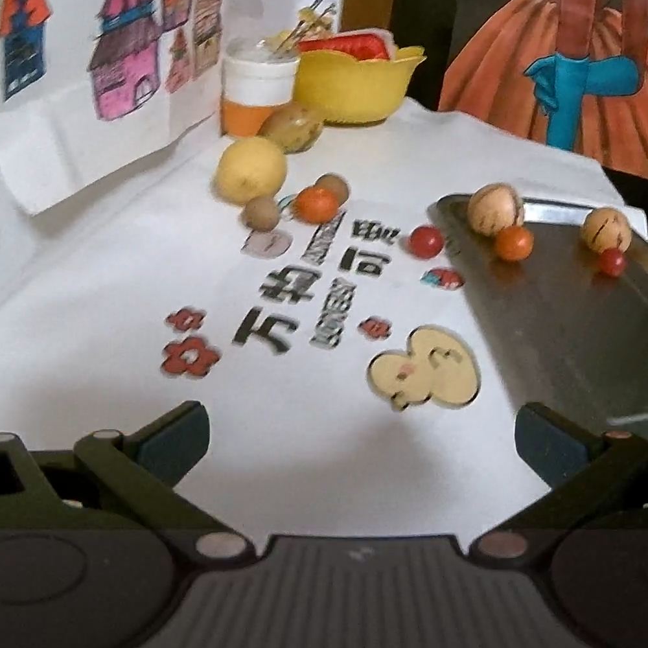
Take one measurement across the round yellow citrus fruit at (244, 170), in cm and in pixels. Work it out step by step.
Actual span ~ 5.9 cm
Edges: (214, 181), (285, 158)
Span in pixels = sqrt((285 - 214)**2 + (181 - 158)**2) = 75 px
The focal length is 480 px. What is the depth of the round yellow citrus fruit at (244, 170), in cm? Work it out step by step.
Depth = focal length * actual span / span in pixels = 480 * 5.9 / 75 = 37.8 cm
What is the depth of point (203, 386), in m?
0.222
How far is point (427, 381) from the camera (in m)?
0.248
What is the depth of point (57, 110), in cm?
24.7
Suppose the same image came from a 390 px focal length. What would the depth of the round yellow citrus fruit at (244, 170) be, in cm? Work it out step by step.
Depth = focal length * actual span / span in pixels = 390 * 5.9 / 75 = 30.7 cm
